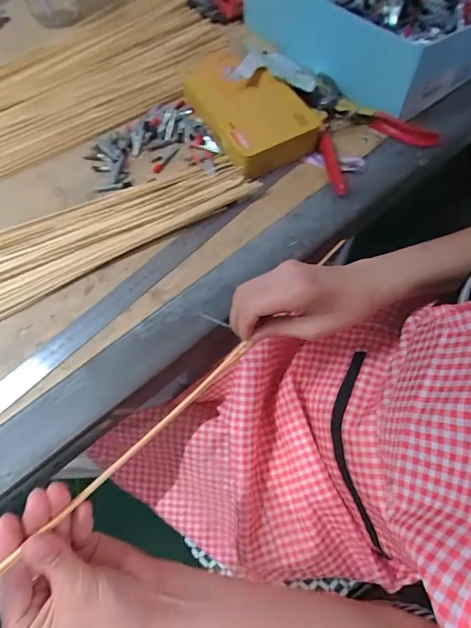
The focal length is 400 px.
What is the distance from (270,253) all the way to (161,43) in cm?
39.8

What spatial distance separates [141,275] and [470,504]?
1.142ft

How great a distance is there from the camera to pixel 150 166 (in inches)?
19.63

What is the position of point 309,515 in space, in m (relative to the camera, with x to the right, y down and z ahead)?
(0.078, 0.211, 0.413)

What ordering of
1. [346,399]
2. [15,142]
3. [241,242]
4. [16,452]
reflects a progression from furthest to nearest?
[15,142] → [241,242] → [346,399] → [16,452]

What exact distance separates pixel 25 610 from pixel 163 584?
0.293 feet

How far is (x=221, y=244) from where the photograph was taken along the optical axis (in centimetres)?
44.2

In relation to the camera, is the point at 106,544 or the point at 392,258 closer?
the point at 106,544

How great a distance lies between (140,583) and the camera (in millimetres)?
275

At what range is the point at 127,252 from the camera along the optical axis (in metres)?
0.440

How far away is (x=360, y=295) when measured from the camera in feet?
1.103

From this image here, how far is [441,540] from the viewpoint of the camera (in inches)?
8.73

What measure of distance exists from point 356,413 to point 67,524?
0.264 metres

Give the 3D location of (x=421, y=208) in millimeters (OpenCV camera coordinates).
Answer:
(219, -125, 466)

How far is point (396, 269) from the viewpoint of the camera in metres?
0.365

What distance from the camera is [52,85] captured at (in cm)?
55.0

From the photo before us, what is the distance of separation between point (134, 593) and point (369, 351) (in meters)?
0.300

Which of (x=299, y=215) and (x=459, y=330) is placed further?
(x=299, y=215)

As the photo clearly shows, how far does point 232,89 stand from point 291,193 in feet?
0.518

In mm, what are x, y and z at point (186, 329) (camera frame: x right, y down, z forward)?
(-50, 16, 401)

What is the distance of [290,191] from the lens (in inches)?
18.50

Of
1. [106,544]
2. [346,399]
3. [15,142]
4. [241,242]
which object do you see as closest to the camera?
[106,544]

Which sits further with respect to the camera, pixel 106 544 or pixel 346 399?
pixel 346 399
